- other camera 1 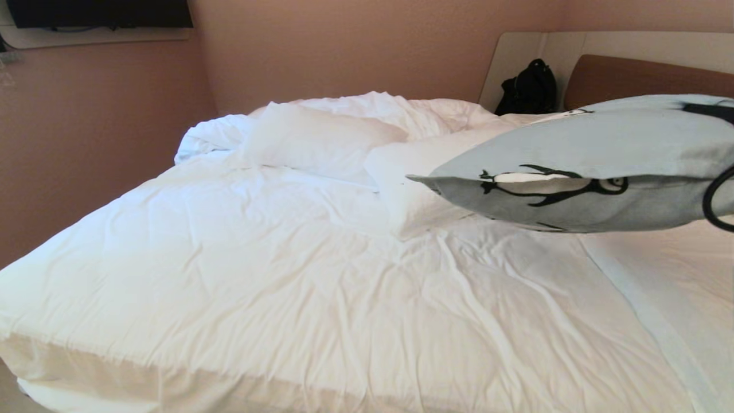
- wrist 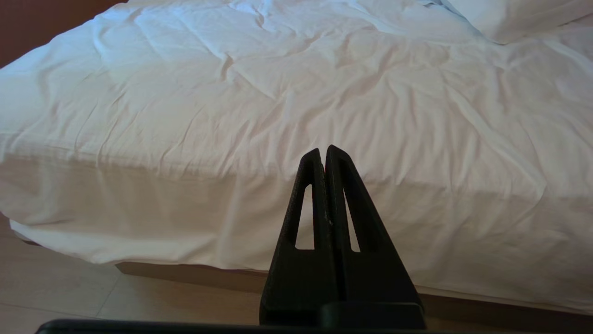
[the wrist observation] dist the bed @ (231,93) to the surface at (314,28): 346 mm.
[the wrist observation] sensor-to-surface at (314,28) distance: 741 mm.
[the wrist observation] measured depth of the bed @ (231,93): 523 mm.
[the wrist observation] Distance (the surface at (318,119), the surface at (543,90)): 386 mm.
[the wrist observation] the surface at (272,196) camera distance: 442 mm.
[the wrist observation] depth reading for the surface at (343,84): 529 mm.
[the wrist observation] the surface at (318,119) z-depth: 461 mm.
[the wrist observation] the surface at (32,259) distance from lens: 944 mm.
